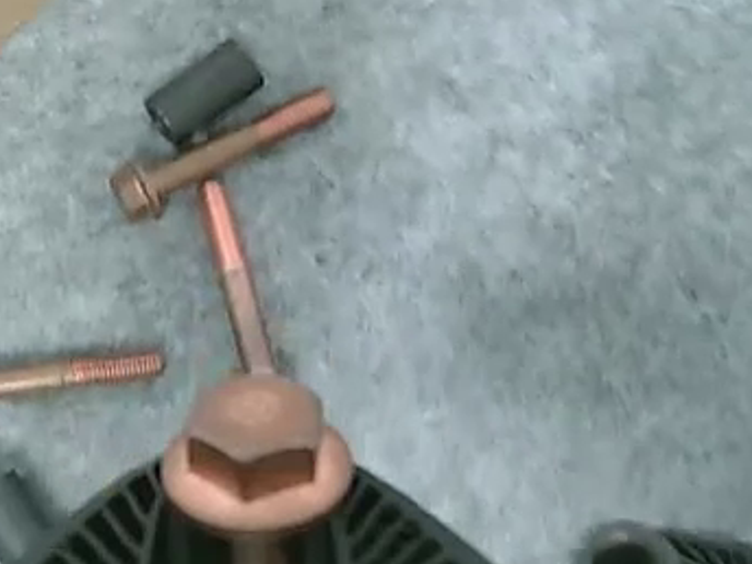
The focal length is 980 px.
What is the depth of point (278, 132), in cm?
31.1
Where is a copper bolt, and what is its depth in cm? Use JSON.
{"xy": [141, 189], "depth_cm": 29.4}
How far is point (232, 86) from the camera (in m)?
0.30
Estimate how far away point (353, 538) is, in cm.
10.6
